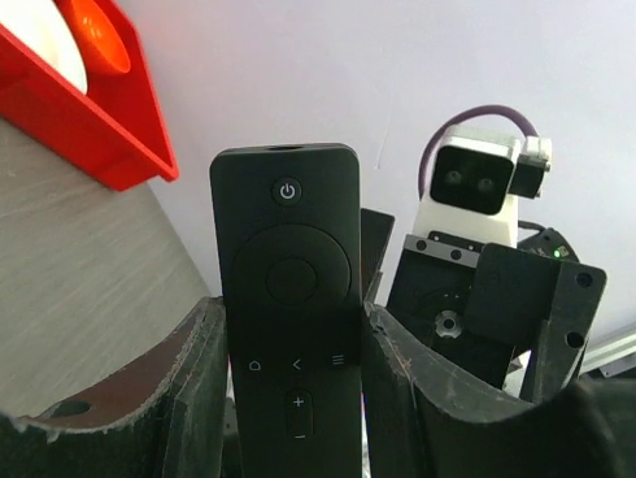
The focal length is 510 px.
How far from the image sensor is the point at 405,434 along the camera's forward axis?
7.7cm

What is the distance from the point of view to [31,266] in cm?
41.3

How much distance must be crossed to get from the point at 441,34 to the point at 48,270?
59.8 cm

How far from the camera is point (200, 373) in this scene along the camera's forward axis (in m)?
0.089

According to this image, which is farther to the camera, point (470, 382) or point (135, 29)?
point (135, 29)

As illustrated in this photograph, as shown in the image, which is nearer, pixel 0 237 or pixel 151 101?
pixel 0 237

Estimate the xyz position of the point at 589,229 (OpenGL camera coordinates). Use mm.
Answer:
(424, 15, -800)

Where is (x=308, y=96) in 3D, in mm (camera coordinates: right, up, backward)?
(-15, 209, -754)

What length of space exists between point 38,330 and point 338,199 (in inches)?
13.69

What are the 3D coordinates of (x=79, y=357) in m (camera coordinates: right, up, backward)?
(-0.199, -0.099, -0.416)

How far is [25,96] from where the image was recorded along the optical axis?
0.445 metres

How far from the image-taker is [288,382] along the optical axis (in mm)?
143

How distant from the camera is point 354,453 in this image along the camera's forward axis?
155mm

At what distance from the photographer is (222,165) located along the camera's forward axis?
0.125m

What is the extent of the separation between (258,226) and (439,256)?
7.17 inches

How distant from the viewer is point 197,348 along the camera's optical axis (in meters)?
0.101

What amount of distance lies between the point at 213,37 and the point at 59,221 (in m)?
0.389

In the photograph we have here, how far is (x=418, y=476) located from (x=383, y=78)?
0.732 meters

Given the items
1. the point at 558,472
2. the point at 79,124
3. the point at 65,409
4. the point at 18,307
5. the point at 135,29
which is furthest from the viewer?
the point at 135,29

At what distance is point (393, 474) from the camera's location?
8.6 centimetres

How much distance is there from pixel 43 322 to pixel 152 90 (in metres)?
0.382

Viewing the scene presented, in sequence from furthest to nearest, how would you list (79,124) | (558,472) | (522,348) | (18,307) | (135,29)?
(135,29) → (79,124) → (18,307) → (522,348) → (558,472)

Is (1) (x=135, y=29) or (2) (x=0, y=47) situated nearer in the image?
(2) (x=0, y=47)
